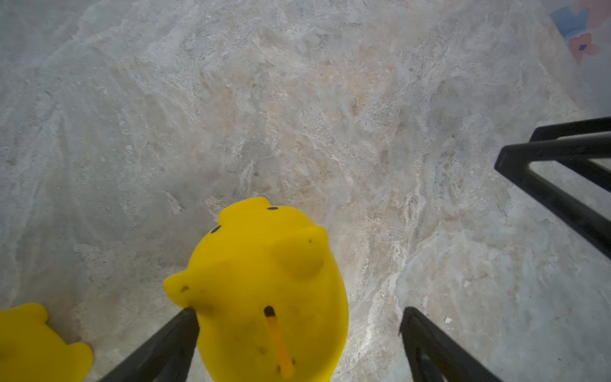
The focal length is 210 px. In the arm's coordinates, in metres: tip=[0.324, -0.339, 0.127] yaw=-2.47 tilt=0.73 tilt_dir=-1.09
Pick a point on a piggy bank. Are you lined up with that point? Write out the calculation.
Piggy bank: pixel (259, 283)
Spot straight below the gripper: (281, 281)
Offset right in the image ≈ -0.018 m
Offset up in the image ≈ 0.012 m
Image right, in the arm's axes = (cos(yaw), sin(yaw)) = (cos(-2.47), sin(-2.47)) = (-0.783, -0.622)
Image up, in the arm's axes = (-sin(yaw), cos(yaw)) = (0.622, -0.783)
Move = offset right × image right + offset up × image up = -0.018 × (-0.783, -0.622) + 0.012 × (0.622, -0.783) = (0.022, 0.002) m
Goal = tip + move = (0.324, -0.339) + (0.022, 0.002) = (0.346, -0.337) m
Length of the move = √(0.022² + 0.002²) = 0.022 m
Lined up (within 0.02 m)? 0.022 ≥ 0.02, so no
